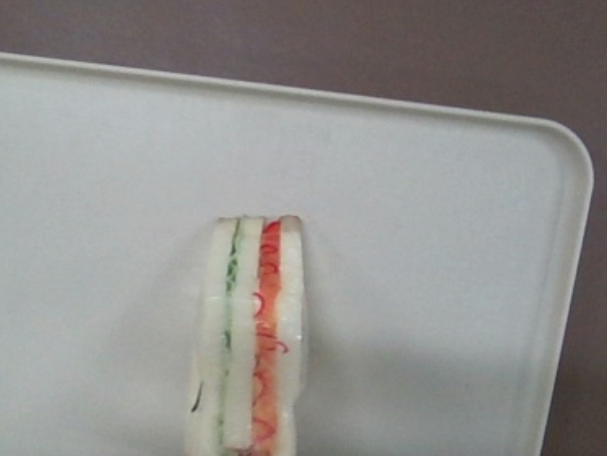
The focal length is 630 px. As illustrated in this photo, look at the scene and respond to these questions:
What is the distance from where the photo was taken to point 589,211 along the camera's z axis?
35.9 centimetres

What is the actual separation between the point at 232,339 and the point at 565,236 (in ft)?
0.65

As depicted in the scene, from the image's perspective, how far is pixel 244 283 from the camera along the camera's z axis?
0.29 meters

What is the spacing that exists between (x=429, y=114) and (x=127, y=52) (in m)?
0.17

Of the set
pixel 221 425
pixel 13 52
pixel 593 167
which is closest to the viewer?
pixel 221 425

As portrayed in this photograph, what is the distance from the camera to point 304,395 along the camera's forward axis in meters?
0.35

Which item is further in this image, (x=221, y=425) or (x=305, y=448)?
(x=305, y=448)

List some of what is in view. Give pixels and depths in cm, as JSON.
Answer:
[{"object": "tray", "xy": [41, 266], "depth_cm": 34.0}]

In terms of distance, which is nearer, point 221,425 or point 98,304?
point 221,425

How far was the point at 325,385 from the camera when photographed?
353mm

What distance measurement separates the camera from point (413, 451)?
357mm

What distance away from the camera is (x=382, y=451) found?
1.169 feet

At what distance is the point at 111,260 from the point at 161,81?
100mm

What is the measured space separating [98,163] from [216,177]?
0.07m

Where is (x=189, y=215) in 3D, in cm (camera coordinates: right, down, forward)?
(-6.3, -0.7, 34.4)

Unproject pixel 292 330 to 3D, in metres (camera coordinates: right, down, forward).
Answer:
(-0.005, 0.047, 0.283)

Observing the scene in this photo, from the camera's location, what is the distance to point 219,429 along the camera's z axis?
270mm

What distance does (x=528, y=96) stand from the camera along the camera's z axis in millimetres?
354
